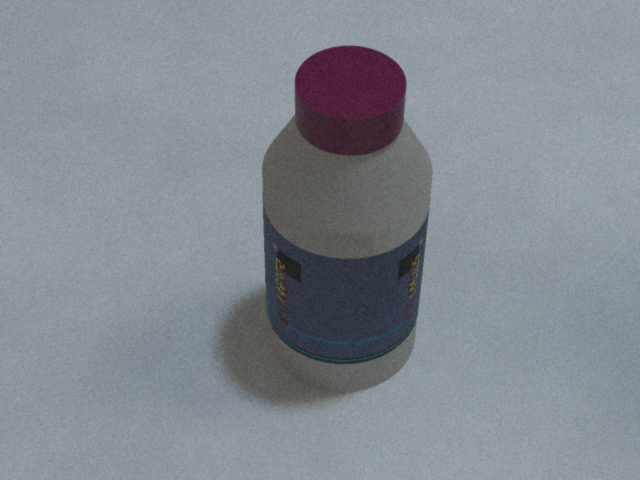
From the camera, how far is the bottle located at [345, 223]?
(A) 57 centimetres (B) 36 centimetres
B

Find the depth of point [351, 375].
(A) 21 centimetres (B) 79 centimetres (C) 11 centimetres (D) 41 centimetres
D

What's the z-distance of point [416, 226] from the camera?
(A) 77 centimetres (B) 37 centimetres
B

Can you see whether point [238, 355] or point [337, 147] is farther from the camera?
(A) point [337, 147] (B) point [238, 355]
B

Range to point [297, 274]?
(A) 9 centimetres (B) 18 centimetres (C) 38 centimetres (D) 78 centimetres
C

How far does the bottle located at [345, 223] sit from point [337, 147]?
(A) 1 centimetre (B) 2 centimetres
B

